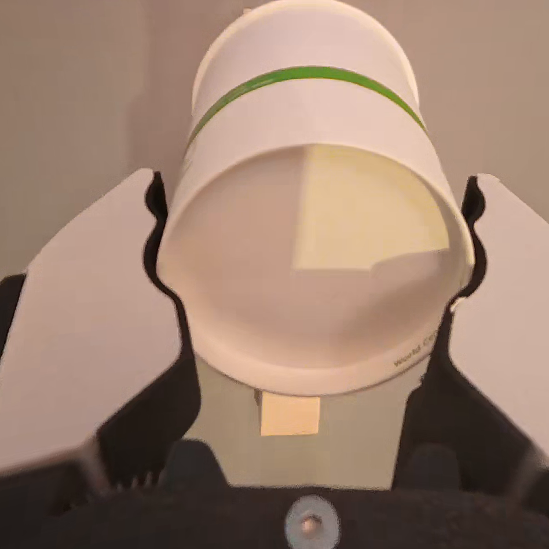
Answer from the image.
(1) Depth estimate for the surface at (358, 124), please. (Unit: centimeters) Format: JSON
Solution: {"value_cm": 8.3}
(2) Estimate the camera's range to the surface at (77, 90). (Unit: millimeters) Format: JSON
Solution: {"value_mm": 314}
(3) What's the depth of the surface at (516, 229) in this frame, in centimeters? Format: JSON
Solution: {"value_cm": 9.6}
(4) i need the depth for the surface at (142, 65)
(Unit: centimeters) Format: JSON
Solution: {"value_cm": 31.4}
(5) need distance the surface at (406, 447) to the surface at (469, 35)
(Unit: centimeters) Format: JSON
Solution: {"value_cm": 32.1}
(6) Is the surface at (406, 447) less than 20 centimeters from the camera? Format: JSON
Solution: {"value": false}
